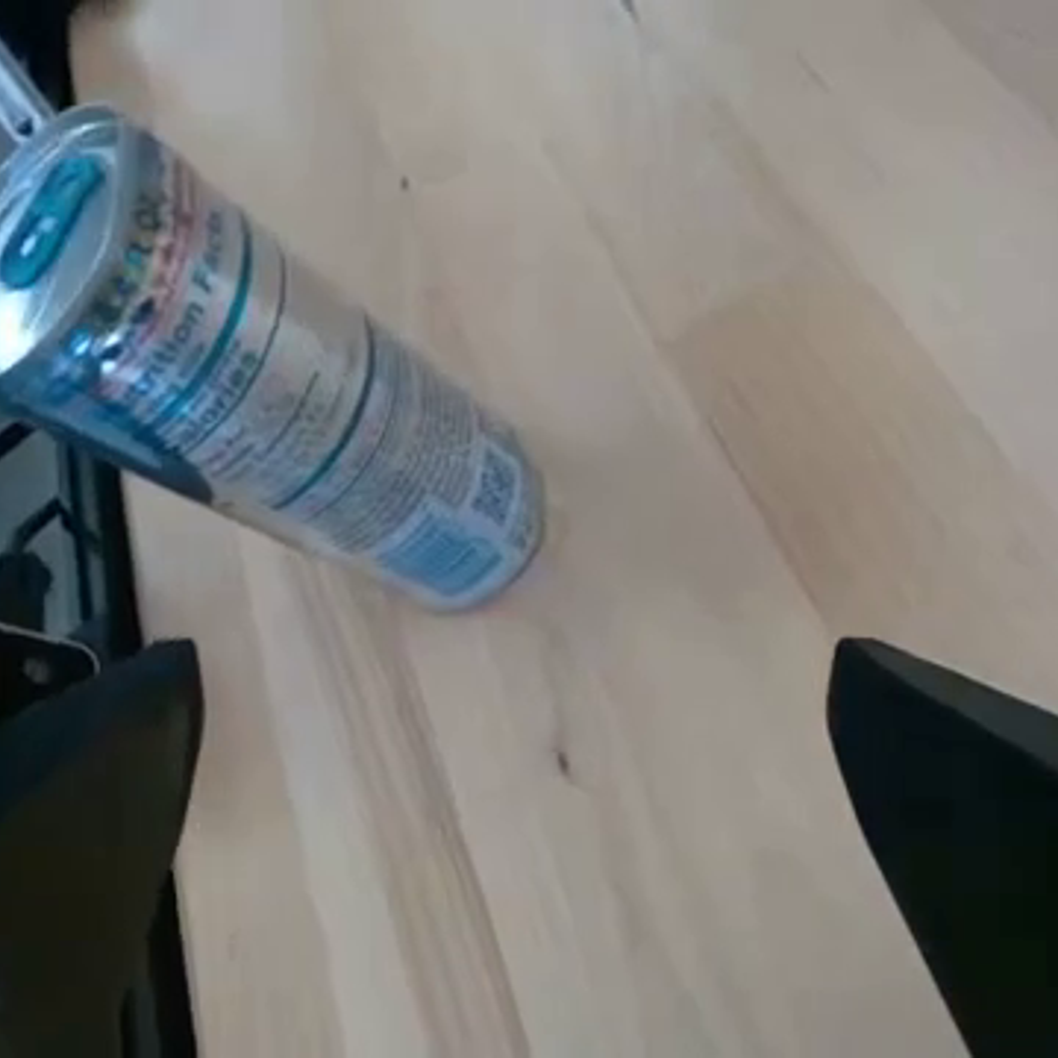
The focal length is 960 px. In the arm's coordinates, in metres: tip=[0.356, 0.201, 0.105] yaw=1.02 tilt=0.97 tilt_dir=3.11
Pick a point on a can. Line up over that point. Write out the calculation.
Can: pixel (230, 354)
Going straight down, the gripper lands at: (805, 809)
Error right in the image ≈ -0.052 m
Error up in the image ≈ 0.065 m
Image right, in the arm's axes = (cos(yaw), sin(yaw)) = (cos(1.02), sin(1.02)) = (0.523, 0.852)
Image up, in the arm's axes = (-sin(yaw), cos(yaw)) = (-0.852, 0.523)
Move = error right × image right + error up × image up = -0.052 × (0.523, 0.852) + 0.065 × (-0.852, 0.523) = (-0.083, -0.010) m
Goal = tip + move = (0.356, 0.201) + (-0.083, -0.010) = (0.273, 0.191) m
Distance to move = √((-0.083)² + (-0.010)²) = 0.084 m
Lined up before moving (within 0.02 m)? 0.084 ≥ 0.02, so no
